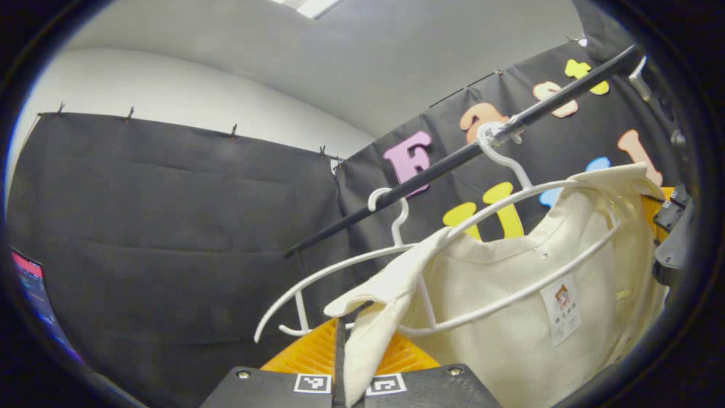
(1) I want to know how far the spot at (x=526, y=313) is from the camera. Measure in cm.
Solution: Its depth is about 14.8 cm.
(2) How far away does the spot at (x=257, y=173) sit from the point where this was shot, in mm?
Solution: Maybe 1014 mm.
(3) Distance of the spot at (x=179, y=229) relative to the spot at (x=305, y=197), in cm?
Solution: Roughly 63.8 cm in a straight line.
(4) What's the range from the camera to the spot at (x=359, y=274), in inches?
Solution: About 40.1 in from the camera.
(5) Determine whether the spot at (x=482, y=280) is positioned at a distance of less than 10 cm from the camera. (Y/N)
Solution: N
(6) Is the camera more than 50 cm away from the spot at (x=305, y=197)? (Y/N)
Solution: Y
